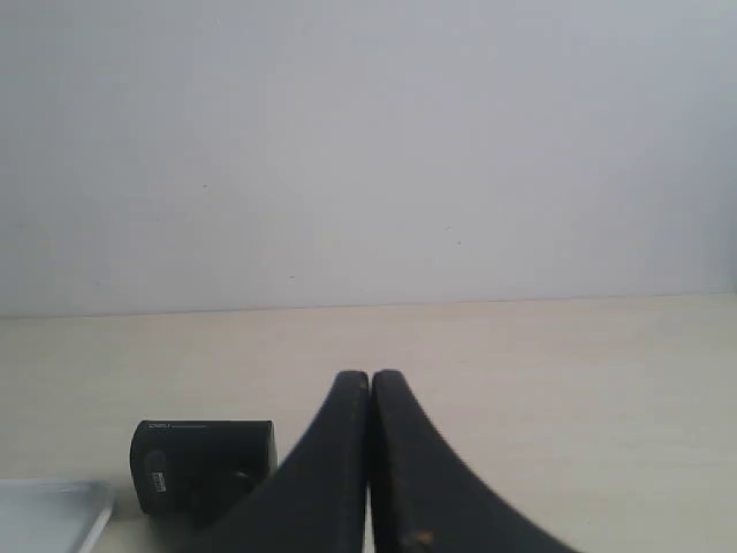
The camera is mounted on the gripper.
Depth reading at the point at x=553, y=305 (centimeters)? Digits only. 68.6
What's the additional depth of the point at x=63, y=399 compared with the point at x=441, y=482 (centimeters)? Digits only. 46.1
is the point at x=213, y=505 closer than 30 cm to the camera No
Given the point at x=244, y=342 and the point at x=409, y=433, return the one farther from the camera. point at x=244, y=342
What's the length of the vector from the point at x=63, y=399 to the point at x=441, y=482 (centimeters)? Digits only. 55.7
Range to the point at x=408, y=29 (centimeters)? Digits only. 58.2
